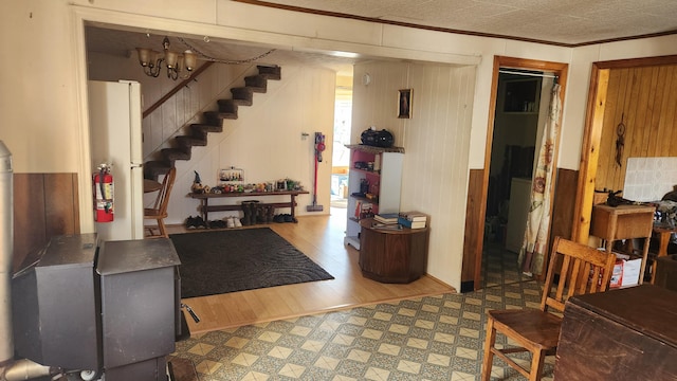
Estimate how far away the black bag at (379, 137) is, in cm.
506.2
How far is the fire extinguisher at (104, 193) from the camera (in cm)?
273.2
